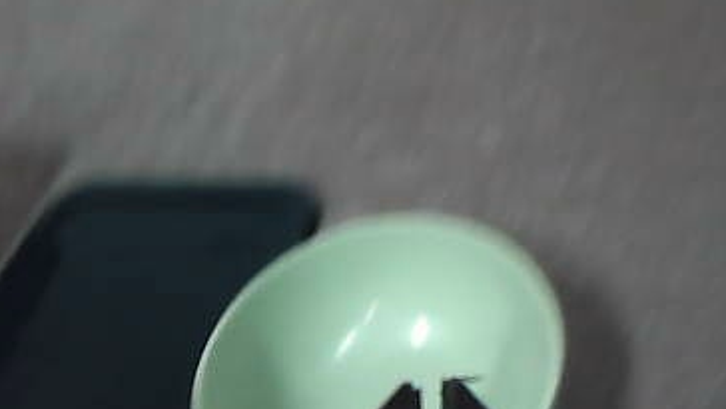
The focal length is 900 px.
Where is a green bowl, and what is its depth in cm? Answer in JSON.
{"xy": [395, 298], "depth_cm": 39.0}
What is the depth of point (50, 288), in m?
0.46
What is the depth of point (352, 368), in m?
0.39
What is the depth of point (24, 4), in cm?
71.5
